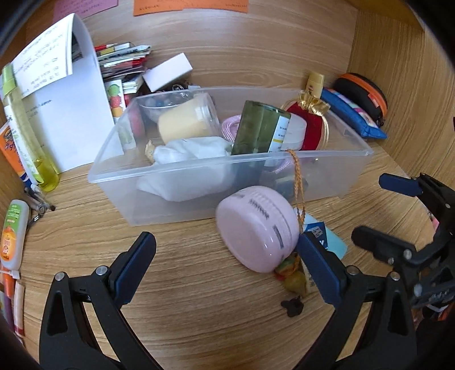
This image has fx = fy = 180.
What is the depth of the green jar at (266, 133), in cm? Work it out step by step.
Real size ~ 3.8 cm
Opposite edges: (238, 126), (283, 138)
Size in the image = sqrt((283 - 238)**2 + (138 - 126)**2) = 47 px
Depth = focal length * real size / size in the image = 180 * 3.8 / 47 = 14.6 cm
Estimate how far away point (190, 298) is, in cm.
11.4
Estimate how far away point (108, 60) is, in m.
0.147
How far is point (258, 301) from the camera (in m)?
0.114
